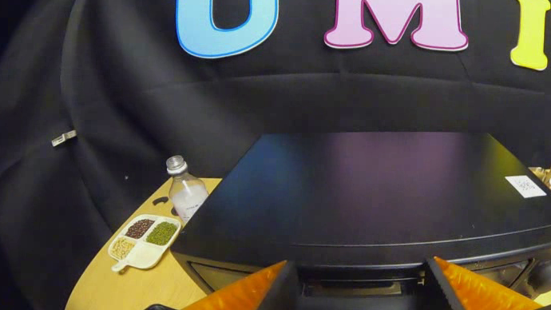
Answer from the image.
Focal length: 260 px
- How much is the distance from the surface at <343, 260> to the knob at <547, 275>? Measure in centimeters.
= 15.8
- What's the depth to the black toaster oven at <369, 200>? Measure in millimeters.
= 183
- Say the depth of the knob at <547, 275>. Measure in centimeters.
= 8.8
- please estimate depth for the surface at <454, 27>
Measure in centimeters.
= 44.3
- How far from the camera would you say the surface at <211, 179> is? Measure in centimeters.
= 73.1
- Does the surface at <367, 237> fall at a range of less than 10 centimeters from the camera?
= No.
